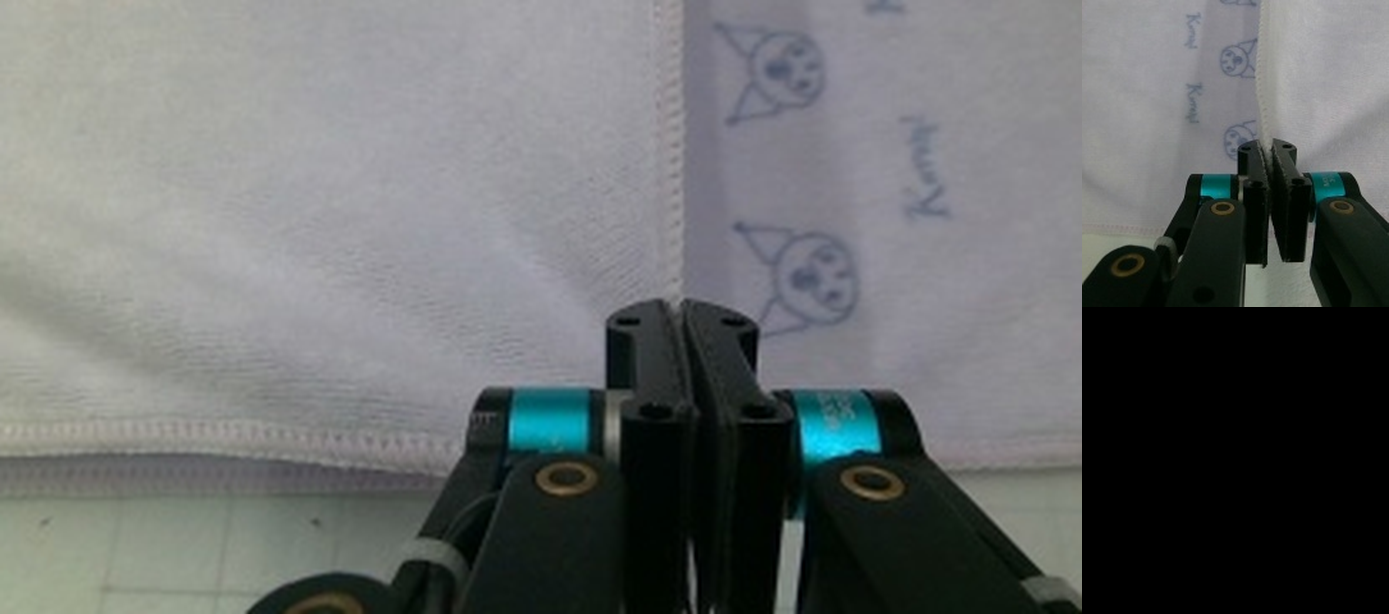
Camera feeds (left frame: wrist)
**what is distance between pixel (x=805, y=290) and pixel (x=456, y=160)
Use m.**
~0.086 metres.

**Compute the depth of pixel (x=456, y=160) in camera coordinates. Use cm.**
~17.6 centimetres.

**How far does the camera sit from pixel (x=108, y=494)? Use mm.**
~161 millimetres.

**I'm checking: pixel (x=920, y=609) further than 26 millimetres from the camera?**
Yes.

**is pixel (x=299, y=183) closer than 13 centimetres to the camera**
No.

